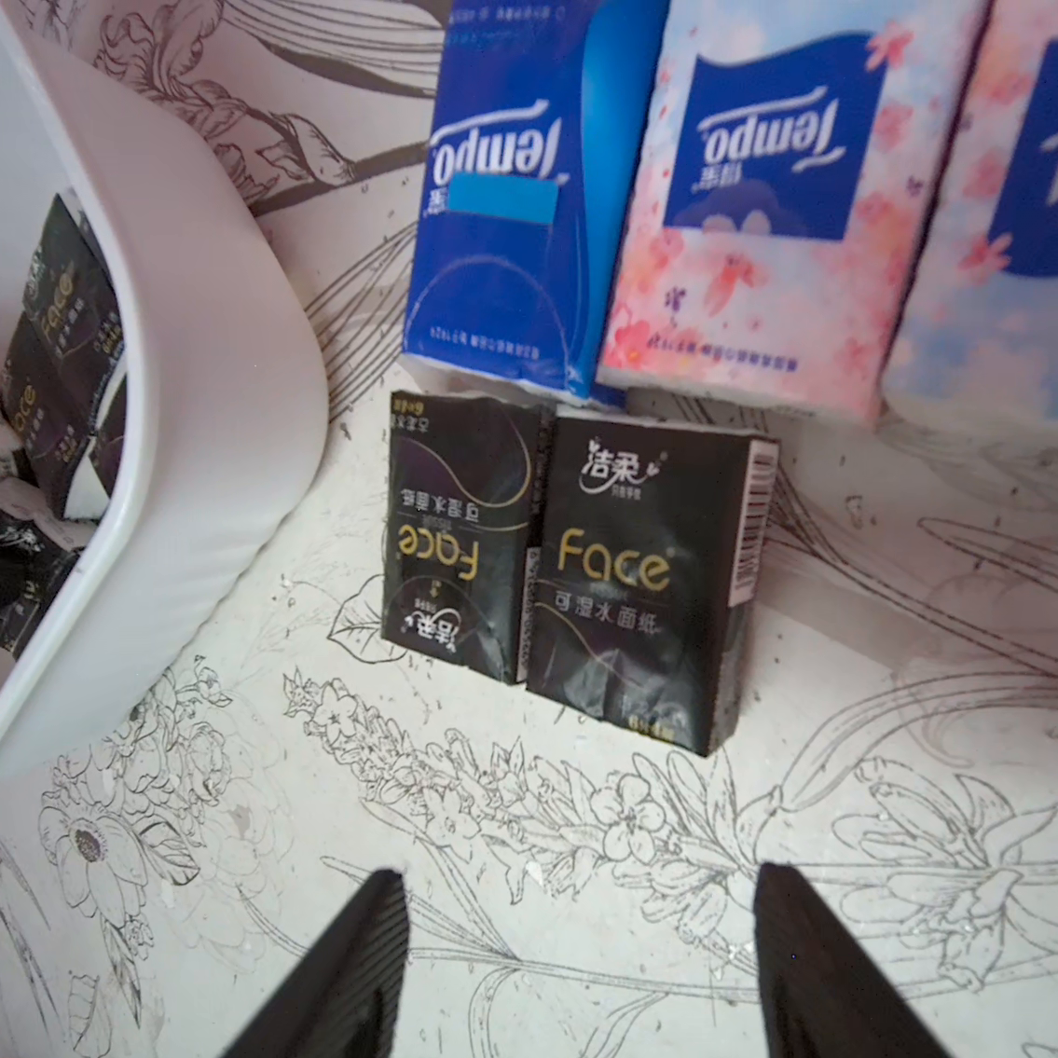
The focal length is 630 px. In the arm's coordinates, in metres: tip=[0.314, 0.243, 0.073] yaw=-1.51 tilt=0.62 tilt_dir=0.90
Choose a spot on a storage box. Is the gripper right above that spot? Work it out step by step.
Storage box: pixel (185, 434)
Where the gripper would land: (712, 757)
Error right in the image ≈ -0.113 m
Error up in the image ≈ 0.072 m
Image right, in the arm's axes = (cos(yaw), sin(yaw)) = (cos(-1.51), sin(-1.51)) = (0.061, -0.998)
Image up, in the arm's axes = (-sin(yaw), cos(yaw)) = (0.998, 0.061)
Move = error right × image right + error up × image up = -0.113 × (0.061, -0.998) + 0.072 × (0.998, 0.061) = (0.065, 0.117) m
New position = tip + move = (0.314, 0.243) + (0.065, 0.117) = (0.379, 0.360) m
Length of the move = √(0.065² + 0.117²) = 0.134 m
Lined up (within 0.02 m)? 0.134 ≥ 0.02, so no
